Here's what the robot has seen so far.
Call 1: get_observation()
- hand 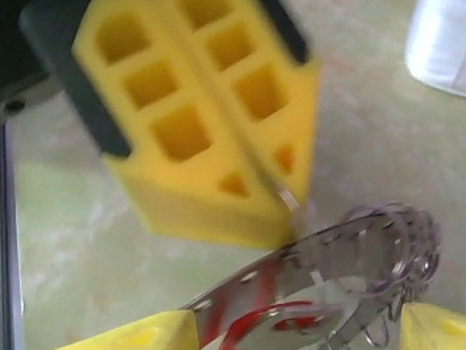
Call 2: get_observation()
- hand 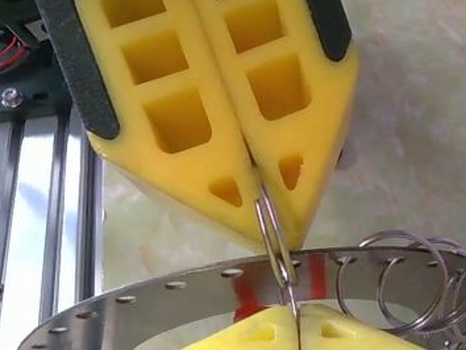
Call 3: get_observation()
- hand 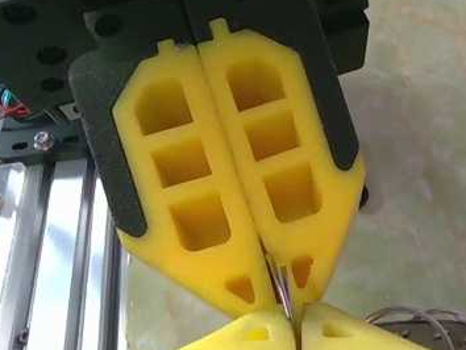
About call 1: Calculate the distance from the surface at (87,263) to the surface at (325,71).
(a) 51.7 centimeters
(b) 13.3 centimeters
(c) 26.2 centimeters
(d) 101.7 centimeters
c
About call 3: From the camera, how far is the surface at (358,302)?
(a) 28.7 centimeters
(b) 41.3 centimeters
a
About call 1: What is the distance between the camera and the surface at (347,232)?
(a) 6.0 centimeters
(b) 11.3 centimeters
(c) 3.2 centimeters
b
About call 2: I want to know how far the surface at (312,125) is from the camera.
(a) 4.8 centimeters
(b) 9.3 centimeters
b
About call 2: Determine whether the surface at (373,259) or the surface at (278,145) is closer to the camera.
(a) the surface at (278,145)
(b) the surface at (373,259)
a
